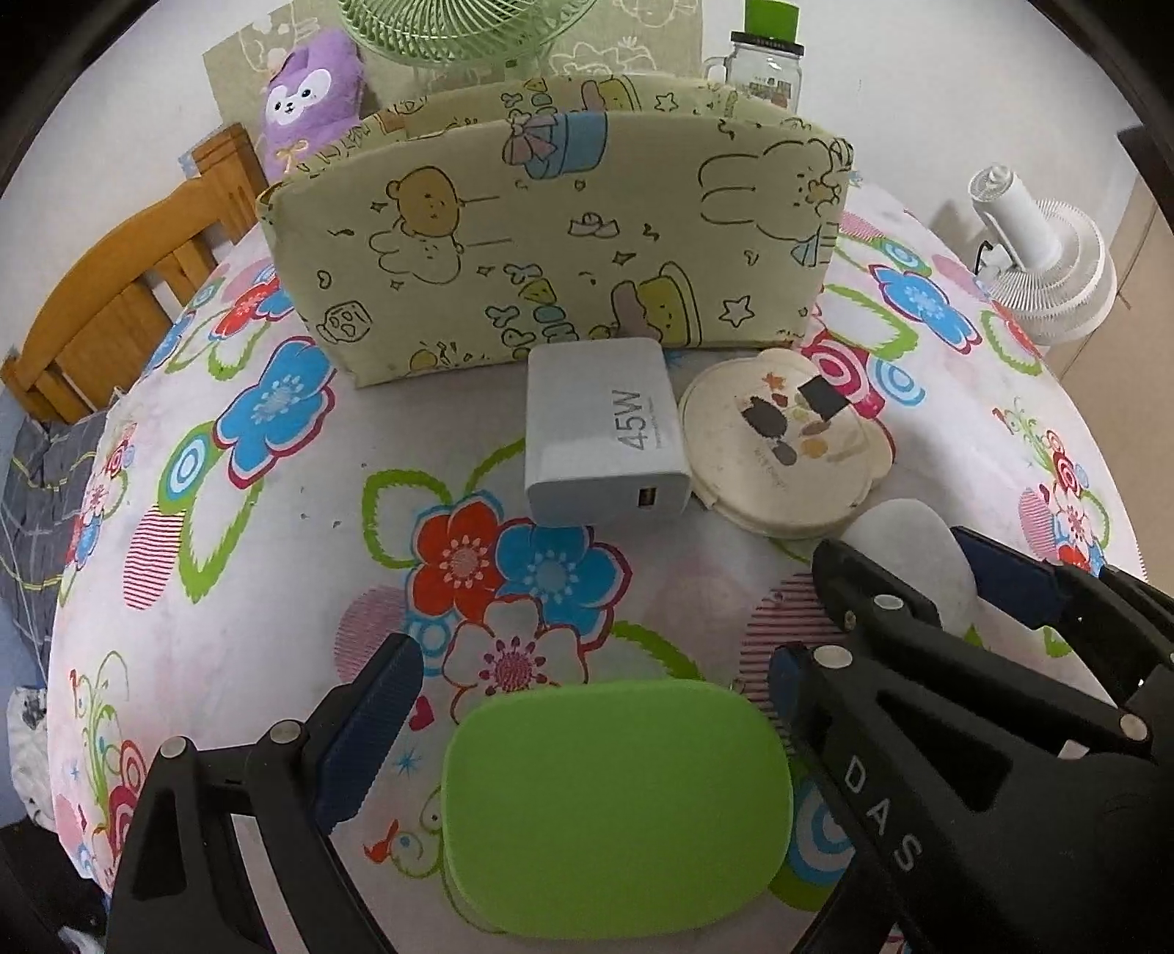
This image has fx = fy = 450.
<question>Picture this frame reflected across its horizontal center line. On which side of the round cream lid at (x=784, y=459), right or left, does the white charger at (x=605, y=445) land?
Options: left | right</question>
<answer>left</answer>
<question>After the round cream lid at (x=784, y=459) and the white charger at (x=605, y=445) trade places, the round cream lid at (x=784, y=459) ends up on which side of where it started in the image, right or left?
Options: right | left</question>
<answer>left</answer>
